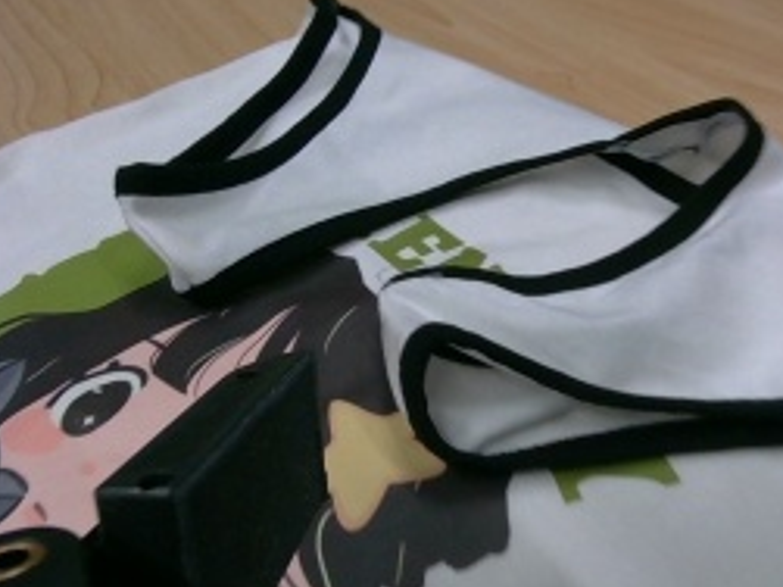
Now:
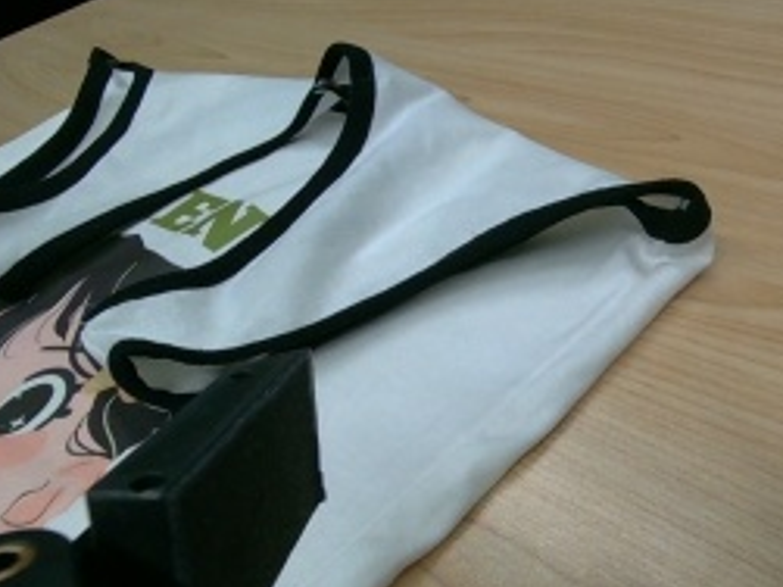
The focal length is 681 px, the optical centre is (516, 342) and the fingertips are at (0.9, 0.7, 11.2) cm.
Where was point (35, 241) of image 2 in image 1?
[248, 244]
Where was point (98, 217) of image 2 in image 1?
[319, 223]
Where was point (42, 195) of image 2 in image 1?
[254, 172]
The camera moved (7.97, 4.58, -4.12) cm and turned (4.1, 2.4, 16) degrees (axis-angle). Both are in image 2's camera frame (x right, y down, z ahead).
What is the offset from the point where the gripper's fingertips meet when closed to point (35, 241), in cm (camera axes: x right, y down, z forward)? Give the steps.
In image 1: (248, 244)
Lens distortion: small
With the camera's turn undone = (248, 244) rotated by (-4.1, -2.4, -16) degrees = (206, 374)
Disparity in x = 206 − 35 = 171 px
Pixels from centre = 206 − 516 = -310 px
Depth = (focal length × move right − pixels from centre × move ahead) / disparity = (681 × 7.97 − (-310) × (-4.12)) / 171 = (5427.57 − 1277.2) / 171 = 4150.37 / 171 = 24.3 cm
Right of the camera ≈ -17.4 cm
Down from the camera ≈ -3.6 cm
From the fingertips = (right, down, depth) − fingertips = (-17.4, -3.6, 24.3) − (0.9, 0.7, 11.2) = (-18.3, -4.3, 13.1) cm
If I closed now, would that point be between the fingertips? no
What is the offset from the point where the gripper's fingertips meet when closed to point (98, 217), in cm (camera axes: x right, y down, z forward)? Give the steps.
In image 1: (319, 223)
Lens distortion: small
With the camera's turn undone = (319, 223) rotated by (-4.1, -2.4, -16) degrees = (271, 334)
Disparity in x = 271 − 98 = 173 px
Pixels from centre = 271 − 516 = -245 px
Depth = (focal length × move right − pixels from centre × move ahead) / disparity = (681 × 7.97 − (-245) × (-4.12)) / 173 = (5427.57 − 1009.4) / 173 = 4418.17 / 173 = 25.5 cm
Right of the camera ≈ -15.8 cm
Down from the camera ≈ -4.8 cm
From the fingertips = (right, down, depth) − fingertips = (-15.8, -4.8, 25.5) − (0.9, 0.7, 11.2) = (-16.7, -5.5, 14.3) cm
If I closed now, would that point be between the fingertips? no
